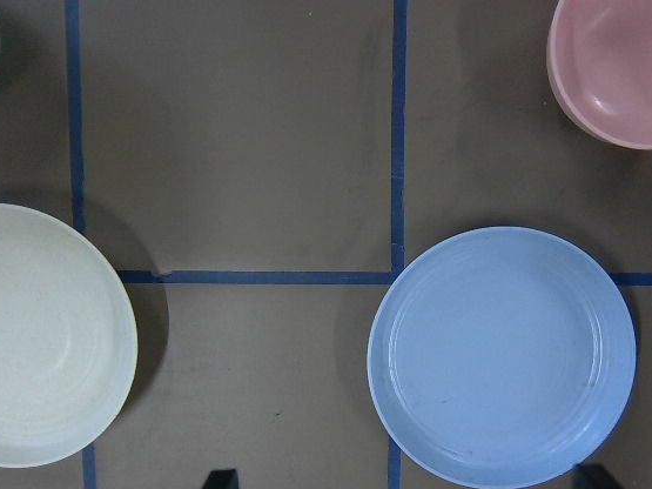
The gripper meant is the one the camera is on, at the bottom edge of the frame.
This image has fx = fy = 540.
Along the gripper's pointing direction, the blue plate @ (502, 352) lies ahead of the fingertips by 26.5 cm.
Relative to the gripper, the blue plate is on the right.
